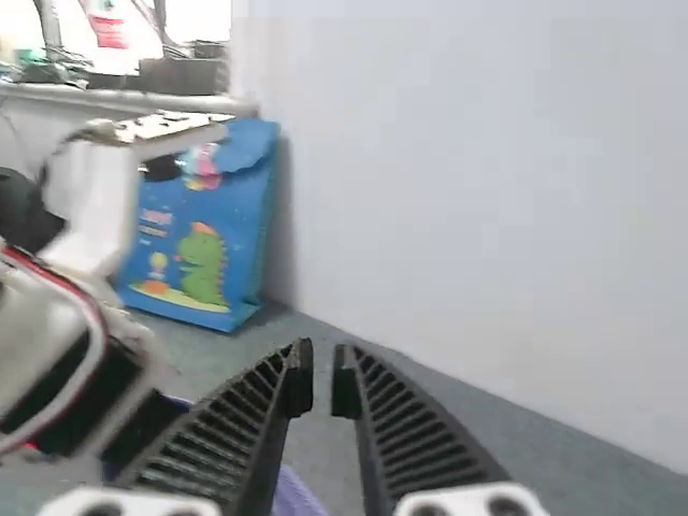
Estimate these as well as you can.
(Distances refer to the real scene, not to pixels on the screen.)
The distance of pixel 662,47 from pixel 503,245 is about 20.5 centimetres.
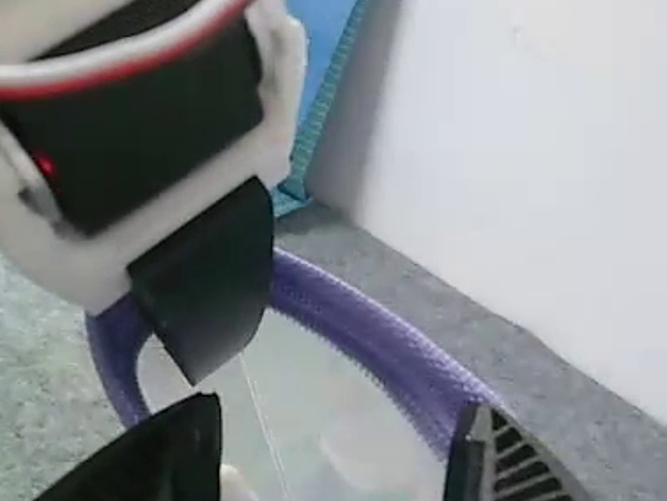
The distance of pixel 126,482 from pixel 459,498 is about 4.9 centimetres.
